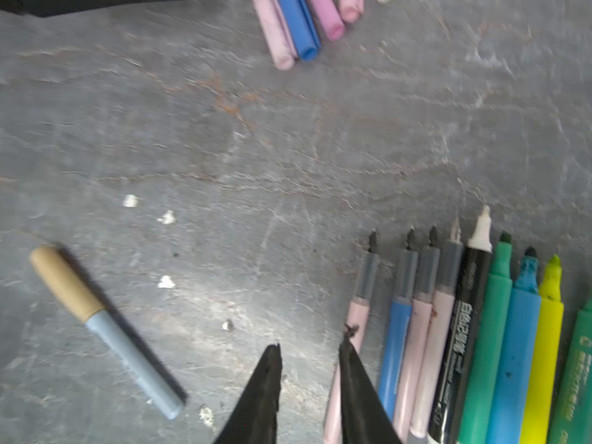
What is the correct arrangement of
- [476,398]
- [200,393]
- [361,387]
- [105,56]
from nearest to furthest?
[361,387] < [476,398] < [200,393] < [105,56]

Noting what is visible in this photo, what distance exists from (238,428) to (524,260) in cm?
18.2

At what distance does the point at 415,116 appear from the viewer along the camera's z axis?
180 millimetres

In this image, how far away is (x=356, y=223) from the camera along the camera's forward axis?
0.589 ft

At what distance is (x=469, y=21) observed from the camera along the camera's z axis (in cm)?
18.1

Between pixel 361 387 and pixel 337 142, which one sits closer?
pixel 361 387

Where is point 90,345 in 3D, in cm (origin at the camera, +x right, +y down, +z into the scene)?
(-13.7, 7.7, 19.2)

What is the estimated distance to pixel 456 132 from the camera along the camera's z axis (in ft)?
0.581

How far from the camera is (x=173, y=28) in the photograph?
0.202m

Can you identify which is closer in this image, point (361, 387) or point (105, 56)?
point (361, 387)

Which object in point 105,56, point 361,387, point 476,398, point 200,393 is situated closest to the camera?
point 361,387

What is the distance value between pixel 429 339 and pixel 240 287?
0.397ft

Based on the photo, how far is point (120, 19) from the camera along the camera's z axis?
0.207m

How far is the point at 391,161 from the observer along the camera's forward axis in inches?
7.09

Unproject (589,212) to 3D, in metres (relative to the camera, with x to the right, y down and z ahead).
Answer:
(0.190, -0.006, 0.166)

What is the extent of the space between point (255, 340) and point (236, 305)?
0.079 ft

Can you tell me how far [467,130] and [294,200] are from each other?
0.126 m

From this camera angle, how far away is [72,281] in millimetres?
187

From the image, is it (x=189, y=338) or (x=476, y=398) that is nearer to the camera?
(x=476, y=398)

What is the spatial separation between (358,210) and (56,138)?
226mm

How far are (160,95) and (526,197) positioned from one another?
26.3cm

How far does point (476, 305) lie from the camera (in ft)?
0.517

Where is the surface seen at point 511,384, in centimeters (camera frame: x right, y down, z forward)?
(12.2, 8.6, 15.3)
